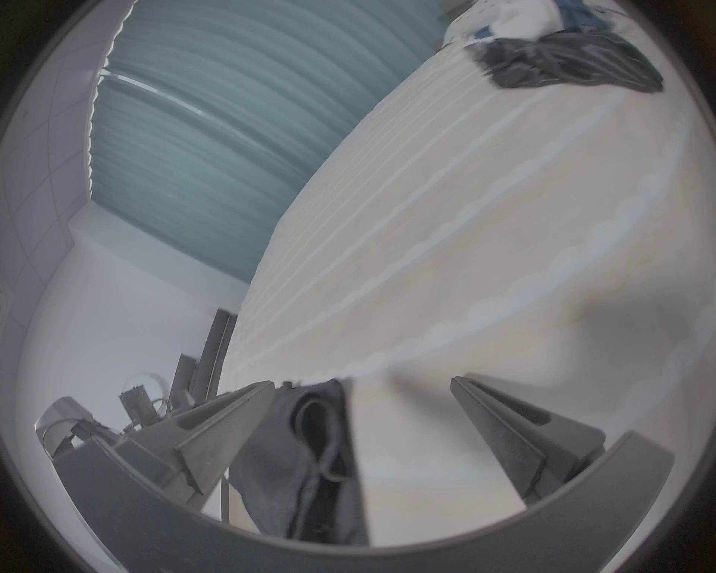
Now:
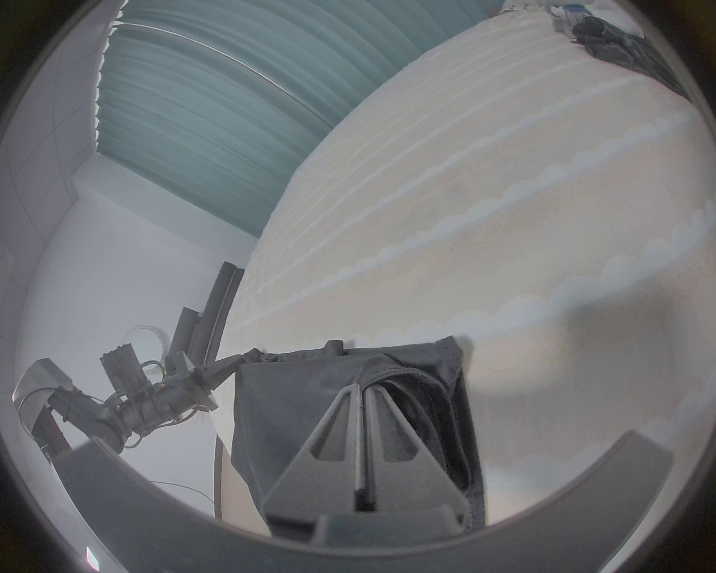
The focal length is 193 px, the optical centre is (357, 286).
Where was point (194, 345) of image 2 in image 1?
[193, 391]
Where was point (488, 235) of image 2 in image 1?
[364, 308]
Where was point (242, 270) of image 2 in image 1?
[235, 316]
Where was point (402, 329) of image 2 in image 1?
[320, 371]
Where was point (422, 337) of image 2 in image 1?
[328, 377]
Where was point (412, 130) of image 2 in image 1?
[347, 203]
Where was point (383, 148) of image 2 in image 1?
[329, 220]
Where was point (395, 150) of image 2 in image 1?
[334, 223]
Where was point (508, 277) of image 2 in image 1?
[368, 338]
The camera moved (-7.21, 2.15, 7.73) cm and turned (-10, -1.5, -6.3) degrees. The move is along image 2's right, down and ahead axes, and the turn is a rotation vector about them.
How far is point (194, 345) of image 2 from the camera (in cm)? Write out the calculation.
In image 1: (193, 391)
Lens distortion: too large to triangulate
Depth ≈ 149.5 cm
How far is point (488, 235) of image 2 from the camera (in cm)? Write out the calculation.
In image 1: (364, 308)
Lens distortion: too large to triangulate
Depth ≈ 10.6 cm
